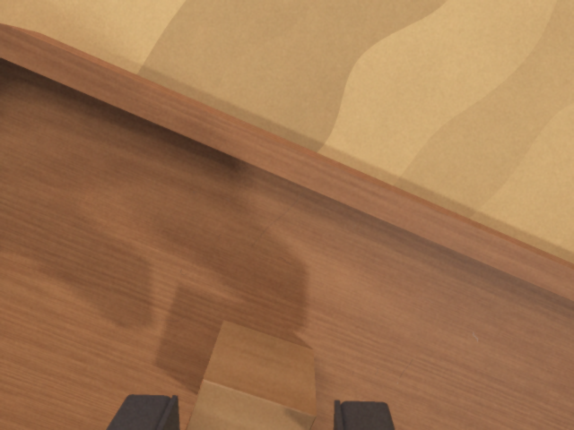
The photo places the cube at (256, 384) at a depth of 0.110 m.
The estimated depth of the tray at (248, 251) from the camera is 0.127 m.
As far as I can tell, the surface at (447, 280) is 0.128 m from the camera.
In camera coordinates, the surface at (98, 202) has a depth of 0.125 m.
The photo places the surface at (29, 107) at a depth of 0.118 m.
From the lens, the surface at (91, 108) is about 0.118 m away.
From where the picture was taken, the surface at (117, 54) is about 0.117 m away.
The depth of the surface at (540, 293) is 0.128 m.
